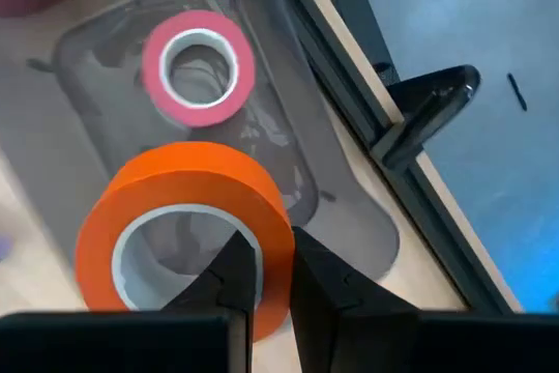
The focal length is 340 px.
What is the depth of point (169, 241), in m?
0.227
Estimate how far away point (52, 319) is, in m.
0.034
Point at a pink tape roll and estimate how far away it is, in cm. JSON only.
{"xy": [198, 27], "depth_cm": 18.0}
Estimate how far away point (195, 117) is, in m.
0.188
